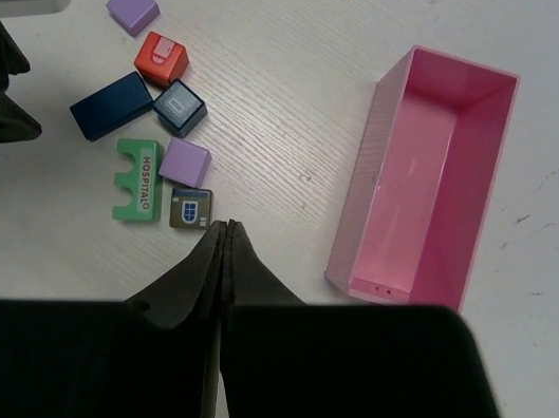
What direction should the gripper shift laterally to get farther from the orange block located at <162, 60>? right
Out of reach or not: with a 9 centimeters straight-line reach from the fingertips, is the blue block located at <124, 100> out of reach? Yes.
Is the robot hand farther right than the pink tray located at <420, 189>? No.
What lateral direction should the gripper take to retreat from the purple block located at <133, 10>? right
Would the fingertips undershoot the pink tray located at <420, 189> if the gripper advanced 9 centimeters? Yes.
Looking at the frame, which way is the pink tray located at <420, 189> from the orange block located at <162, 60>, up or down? down
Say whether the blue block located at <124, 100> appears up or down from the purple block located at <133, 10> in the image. down
